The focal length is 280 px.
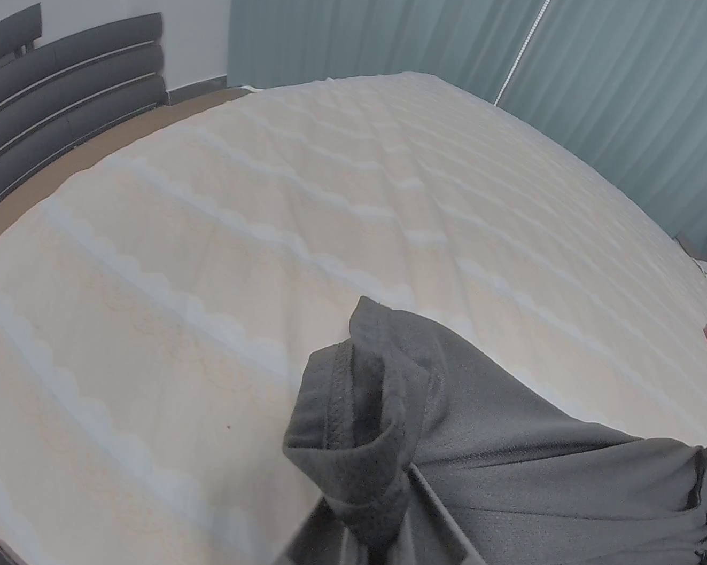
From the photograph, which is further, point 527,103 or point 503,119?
point 527,103

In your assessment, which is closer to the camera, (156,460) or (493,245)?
(156,460)

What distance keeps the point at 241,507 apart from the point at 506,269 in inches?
10.10

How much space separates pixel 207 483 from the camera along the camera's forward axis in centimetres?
9.2

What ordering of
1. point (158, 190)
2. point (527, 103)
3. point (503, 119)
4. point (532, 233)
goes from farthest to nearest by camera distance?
point (527, 103), point (503, 119), point (532, 233), point (158, 190)

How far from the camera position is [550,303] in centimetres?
21.7

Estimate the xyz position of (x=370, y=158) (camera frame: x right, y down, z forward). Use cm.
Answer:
(1.7, -13.9, 30.1)

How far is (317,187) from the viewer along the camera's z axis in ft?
0.797

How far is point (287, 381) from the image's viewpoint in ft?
0.424

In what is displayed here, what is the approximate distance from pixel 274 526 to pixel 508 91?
1.627m

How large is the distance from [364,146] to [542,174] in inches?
15.37

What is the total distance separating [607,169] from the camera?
41.12 inches

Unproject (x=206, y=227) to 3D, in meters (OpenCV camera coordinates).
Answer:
(-0.102, -0.040, 0.183)

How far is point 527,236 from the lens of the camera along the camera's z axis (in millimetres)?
281

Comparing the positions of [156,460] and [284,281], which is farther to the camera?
[284,281]

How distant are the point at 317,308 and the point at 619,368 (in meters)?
0.283

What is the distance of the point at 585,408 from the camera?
0.153 metres

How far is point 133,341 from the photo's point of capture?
0.123 m

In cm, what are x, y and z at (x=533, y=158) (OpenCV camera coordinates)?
(39.2, -29.0, 52.9)

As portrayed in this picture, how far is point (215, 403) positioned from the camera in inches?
4.50

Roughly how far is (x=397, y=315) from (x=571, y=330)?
0.582 ft

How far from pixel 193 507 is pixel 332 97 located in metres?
0.537

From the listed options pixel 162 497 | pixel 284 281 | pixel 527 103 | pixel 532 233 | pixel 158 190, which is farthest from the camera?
pixel 527 103
